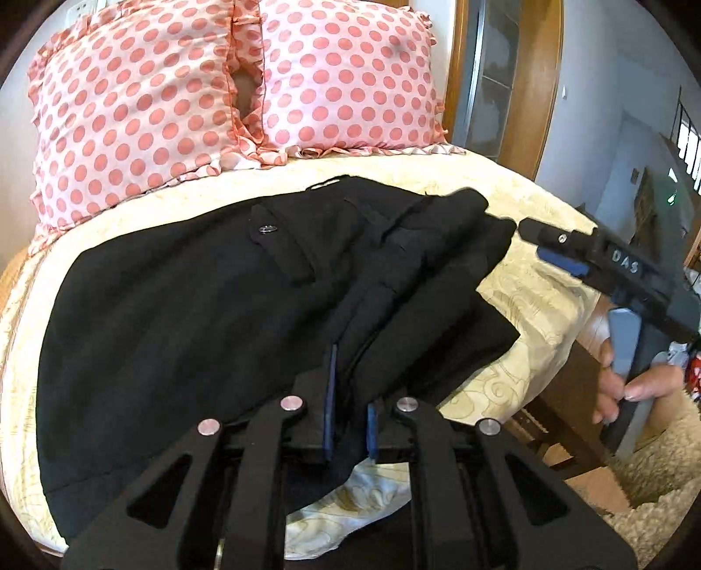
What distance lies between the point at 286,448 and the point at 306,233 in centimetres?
15.1

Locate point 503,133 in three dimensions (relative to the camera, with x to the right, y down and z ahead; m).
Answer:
(0.980, -0.982, 1.305)

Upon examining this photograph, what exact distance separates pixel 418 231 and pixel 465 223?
0.112 feet

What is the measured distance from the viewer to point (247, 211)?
0.222m

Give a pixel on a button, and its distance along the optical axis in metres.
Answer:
(266, 229), 0.192 metres

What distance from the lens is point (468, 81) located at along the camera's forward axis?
1.019 metres

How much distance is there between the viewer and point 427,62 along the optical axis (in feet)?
1.389

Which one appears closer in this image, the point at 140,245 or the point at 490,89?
the point at 140,245

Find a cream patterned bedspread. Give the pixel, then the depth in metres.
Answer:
[539,290], 0.216 metres

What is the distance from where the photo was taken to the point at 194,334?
13.5 centimetres

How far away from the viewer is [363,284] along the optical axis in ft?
0.507

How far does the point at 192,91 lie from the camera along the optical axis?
0.984ft

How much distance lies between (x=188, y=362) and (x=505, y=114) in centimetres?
194.6

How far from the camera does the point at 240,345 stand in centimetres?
13.7

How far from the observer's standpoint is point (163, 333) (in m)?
0.136

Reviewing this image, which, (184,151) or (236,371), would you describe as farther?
(184,151)

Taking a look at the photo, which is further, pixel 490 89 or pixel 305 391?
pixel 490 89

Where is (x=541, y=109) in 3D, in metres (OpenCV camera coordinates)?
(1.119, -1.041, 1.008)

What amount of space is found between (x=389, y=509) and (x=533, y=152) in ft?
5.955
